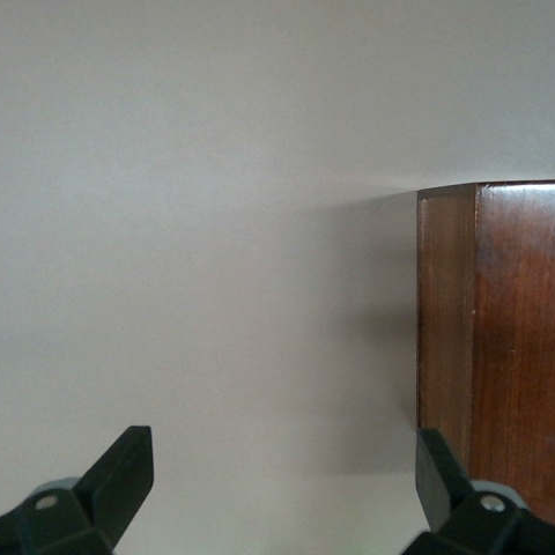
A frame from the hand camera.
**Question:** How far is it from the fingertips to the wooden box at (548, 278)? Answer in a sentence.
**Answer:** From the fingertips, the distance to the wooden box comes to 32.4cm.

